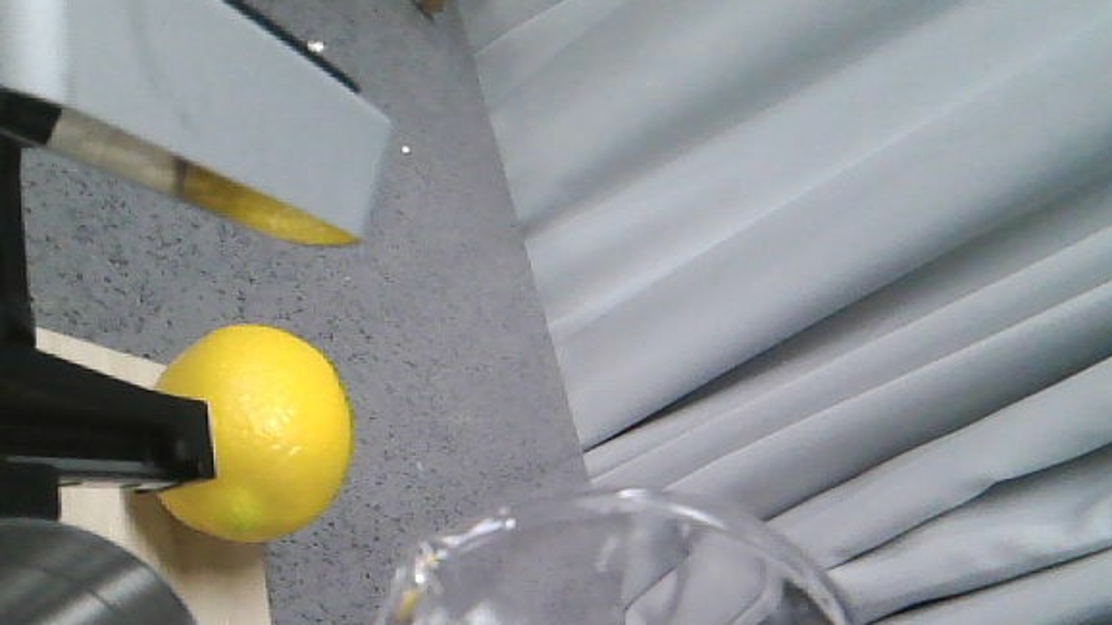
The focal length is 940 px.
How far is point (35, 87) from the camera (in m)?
0.101
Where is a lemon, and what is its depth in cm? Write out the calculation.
Pixel: (272, 389)
Edge pixels: (252, 325), (256, 540)
Size in pixels = √((256 − 252)² + (540 − 325)²) = 215 px
Actual size ≈ 7.5 cm
Depth = focal length × actual size ÷ size in pixels = 940 × 7.5 ÷ 215 = 32.8 cm
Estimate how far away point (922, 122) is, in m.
0.619
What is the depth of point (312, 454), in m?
0.308
